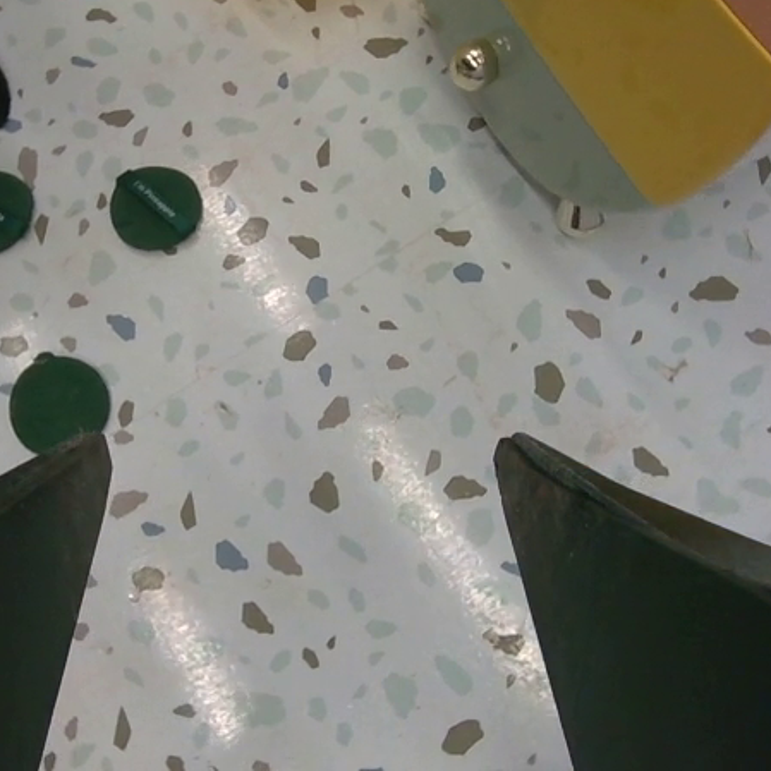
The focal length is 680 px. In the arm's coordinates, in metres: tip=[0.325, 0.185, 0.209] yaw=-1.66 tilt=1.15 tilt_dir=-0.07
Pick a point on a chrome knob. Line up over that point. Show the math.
Chrome knob: at (473, 67)
Spot straight below the gripper: (322, 511)
Offset right in the image: about 0.075 m
Offset up in the image: about 0.202 m
Image right, in the arm's axes = (cos(yaw), sin(yaw)) = (cos(-1.66), sin(-1.66)) = (-0.089, -0.996)
Image up, in the arm's axes = (-sin(yaw), cos(yaw)) = (0.996, -0.089)
Move = offset right * image right + offset up * image up = 0.075 * (-0.089, -0.996) + 0.202 * (0.996, -0.089) = (0.195, -0.093) m
Goal = tip + move = (0.325, 0.185) + (0.195, -0.093) = (0.520, 0.092) m
Length of the move = sqrt(0.195^2 + (-0.093)^2) = 0.216 m
Lined up to begin with (within 0.02 m)? 0.216 >= 0.02, so no
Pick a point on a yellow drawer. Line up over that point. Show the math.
Yellow drawer: at (667, 76)
Spot straight below the gripper: (322, 511)
Offset right in the image: about 0.121 m
Offset up in the image: about 0.132 m
Image right, in the arm's axes = (cos(yaw), sin(yaw)) = (cos(-1.66), sin(-1.66)) = (-0.089, -0.996)
Image up, in the arm's axes = (-sin(yaw), cos(yaw)) = (0.996, -0.089)
Move = offset right * image right + offset up * image up = 0.121 * (-0.089, -0.996) + 0.132 * (0.996, -0.089) = (0.121, -0.132) m
Goal = tip + move = (0.325, 0.185) + (0.121, -0.132) = (0.446, 0.053) m
Length of the move = sqrt(0.121^2 + (-0.132)^2) = 0.179 m
Lined up to begin with (within 0.02 m)? 0.179 >= 0.02, so no
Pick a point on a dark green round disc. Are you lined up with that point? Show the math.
Dark green round disc: at (57, 397)
Spot straight below the gripper: (322, 511)
Offset right in the image: about -0.138 m
Offset up in the image: about 0.058 m
Image right, in the arm's axes = (cos(yaw), sin(yaw)) = (cos(-1.66), sin(-1.66)) = (-0.089, -0.996)
Image up, in the arm's axes = (-sin(yaw), cos(yaw)) = (0.996, -0.089)
Move = offset right * image right + offset up * image up = -0.138 * (-0.089, -0.996) + 0.058 * (0.996, -0.089) = (0.070, 0.132) m
Goal = tip + move = (0.325, 0.185) + (0.070, 0.132) = (0.395, 0.317) m
Length of the move = sqrt(0.070^2 + 0.132^2) = 0.149 m
Lined up (within 0.02 m)? 0.149 >= 0.02, so no
